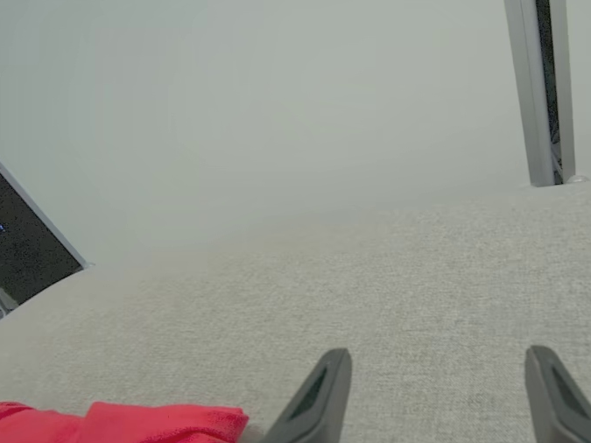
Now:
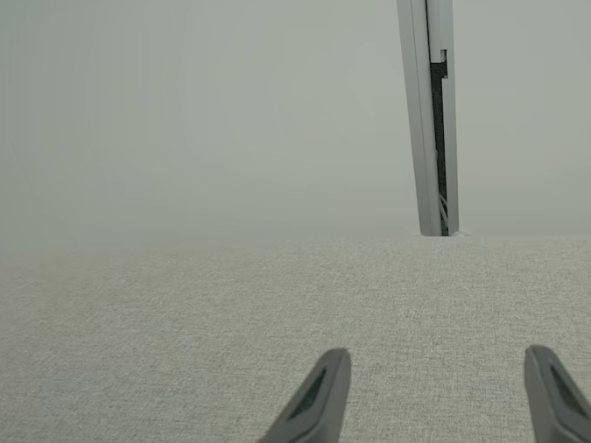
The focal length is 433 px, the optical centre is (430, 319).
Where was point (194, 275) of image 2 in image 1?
[309, 262]
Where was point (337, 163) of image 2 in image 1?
[433, 116]
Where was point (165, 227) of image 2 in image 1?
[268, 211]
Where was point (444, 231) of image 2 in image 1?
[557, 178]
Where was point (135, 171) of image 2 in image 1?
[233, 158]
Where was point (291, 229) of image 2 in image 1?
[390, 198]
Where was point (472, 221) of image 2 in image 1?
[590, 160]
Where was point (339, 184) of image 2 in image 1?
[436, 140]
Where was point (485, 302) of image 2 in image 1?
out of view
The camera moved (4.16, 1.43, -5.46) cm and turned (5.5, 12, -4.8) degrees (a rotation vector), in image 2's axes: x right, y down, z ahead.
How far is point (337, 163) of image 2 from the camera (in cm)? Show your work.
Same point in image 1: (433, 116)
Lens distortion: small
Corrected for the turn = (433, 116) rotated by (-5.5, -12, 4.8) degrees = (358, 159)
Parallax in x = 358 - 337 = 21 px
Pixels from centre = 358 - 430 = -72 px
Depth = (focal length * move right - pixels from centre * move ahead) / parallax = (433 * 4.16 - (-72) * (-5.46)) / 21 = (1801.28 - 393.12) / 21 = 1408.16 / 21 = 67.1 cm
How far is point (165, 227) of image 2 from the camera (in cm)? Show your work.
Same point in image 1: (268, 211)
Lens distortion: small
Corrected for the turn = (268, 211) rotated by (-5.5, -12, 4.8) degrees = (168, 227)
Parallax in x = 168 - 165 = 3 px, too small to triangulate
Depth by eye ~ 76.1 cm
